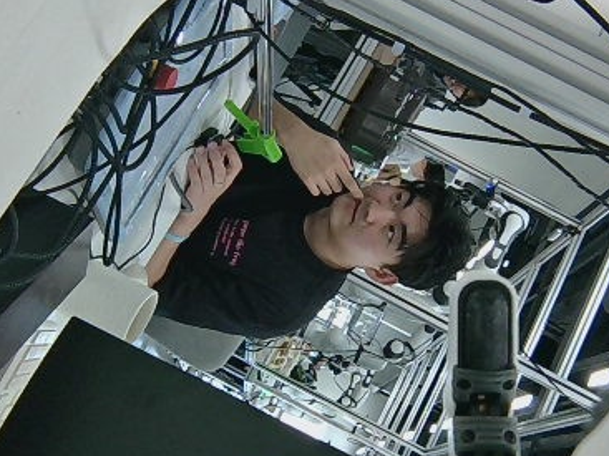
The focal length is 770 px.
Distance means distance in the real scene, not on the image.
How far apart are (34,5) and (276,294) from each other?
3.353 feet

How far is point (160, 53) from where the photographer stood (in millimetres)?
559

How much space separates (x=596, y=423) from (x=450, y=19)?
1.710ft

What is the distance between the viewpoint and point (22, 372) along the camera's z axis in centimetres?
80.8

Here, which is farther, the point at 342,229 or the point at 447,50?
the point at 342,229

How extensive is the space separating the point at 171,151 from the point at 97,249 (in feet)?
0.518

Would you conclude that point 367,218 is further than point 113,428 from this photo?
Yes

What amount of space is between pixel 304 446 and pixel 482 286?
0.423m

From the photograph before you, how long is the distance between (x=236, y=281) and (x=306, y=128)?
0.338 meters

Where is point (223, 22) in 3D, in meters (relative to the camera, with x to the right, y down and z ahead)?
(-0.068, -0.170, 0.659)

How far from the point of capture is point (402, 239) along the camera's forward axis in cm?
130.1

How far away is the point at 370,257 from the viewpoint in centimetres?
134.1

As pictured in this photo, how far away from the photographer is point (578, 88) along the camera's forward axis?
22.09 inches

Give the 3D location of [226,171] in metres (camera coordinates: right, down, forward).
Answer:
(-0.120, -0.086, 1.197)

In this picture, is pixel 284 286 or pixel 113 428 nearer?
pixel 113 428

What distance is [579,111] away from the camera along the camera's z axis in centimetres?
56.0

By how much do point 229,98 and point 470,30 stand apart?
0.684 meters

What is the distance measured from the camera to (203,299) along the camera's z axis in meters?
1.410

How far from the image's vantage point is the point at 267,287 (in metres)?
1.425

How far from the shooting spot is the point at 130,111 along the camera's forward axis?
703 mm

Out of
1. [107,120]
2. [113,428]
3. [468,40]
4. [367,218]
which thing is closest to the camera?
[468,40]

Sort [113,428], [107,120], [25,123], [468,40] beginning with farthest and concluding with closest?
[107,120] > [113,428] > [468,40] > [25,123]

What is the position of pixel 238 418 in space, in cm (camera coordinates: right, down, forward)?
(-5.6, 16.0, 63.4)
